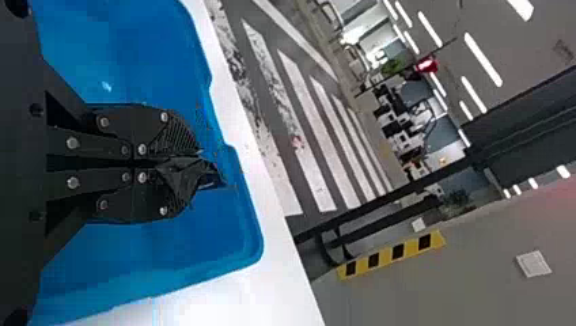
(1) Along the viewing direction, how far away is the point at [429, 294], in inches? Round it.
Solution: 75 in
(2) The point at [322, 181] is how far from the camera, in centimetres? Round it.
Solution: 289 cm
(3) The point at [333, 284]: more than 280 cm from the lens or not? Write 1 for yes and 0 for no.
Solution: 0
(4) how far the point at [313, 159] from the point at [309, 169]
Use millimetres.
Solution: 229 mm
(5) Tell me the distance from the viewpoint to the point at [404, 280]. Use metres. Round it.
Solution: 2.00 m
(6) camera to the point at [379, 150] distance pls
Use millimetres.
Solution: 7093 mm
